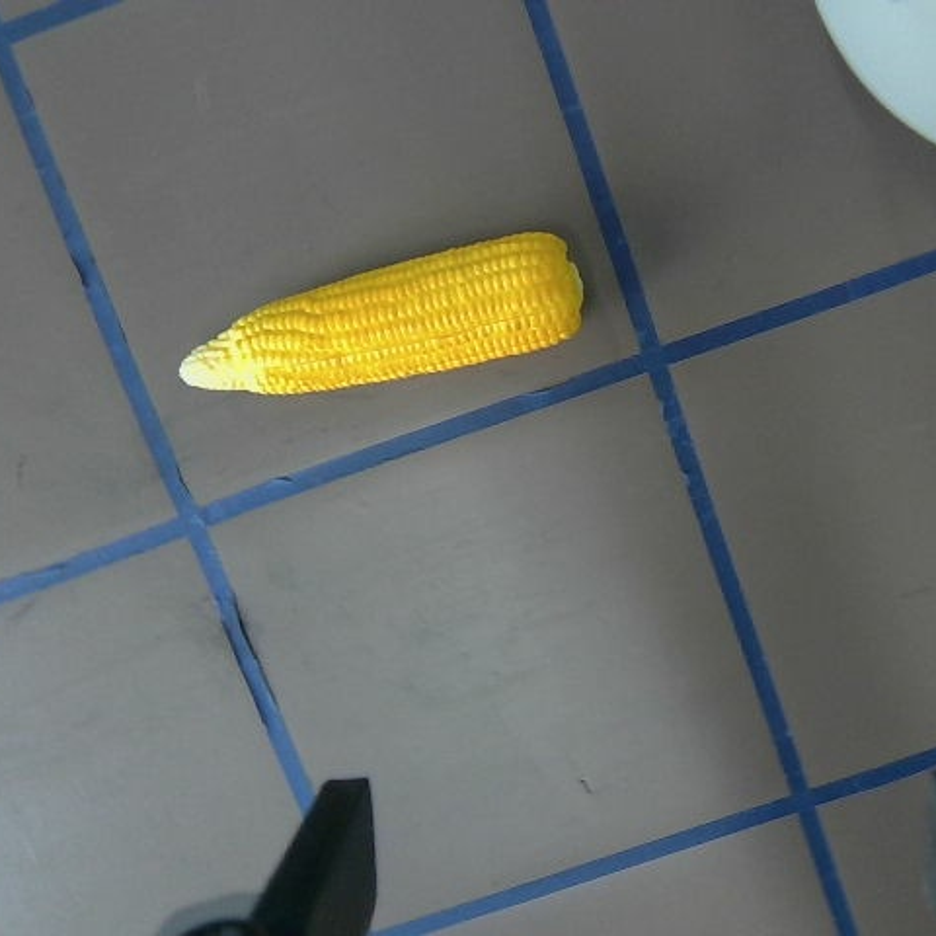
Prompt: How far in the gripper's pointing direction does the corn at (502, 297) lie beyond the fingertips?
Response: Roughly 0.234 m.

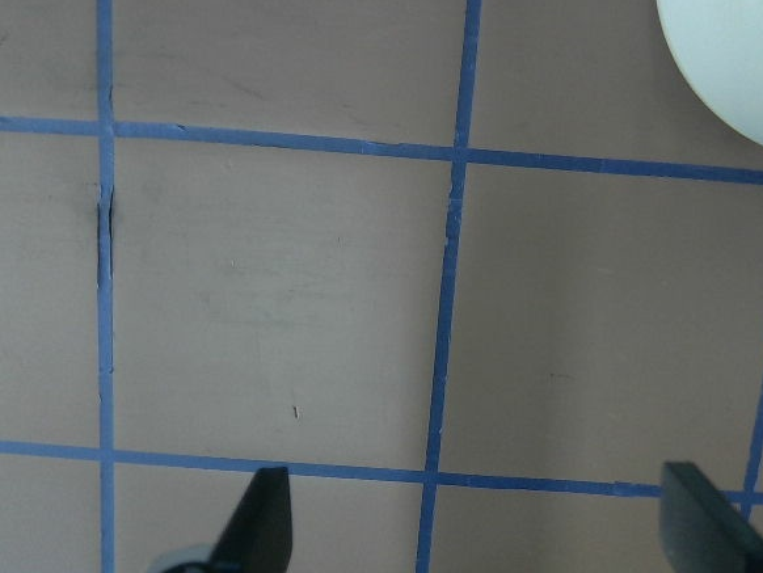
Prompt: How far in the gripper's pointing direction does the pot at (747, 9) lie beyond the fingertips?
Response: Roughly 0.151 m.

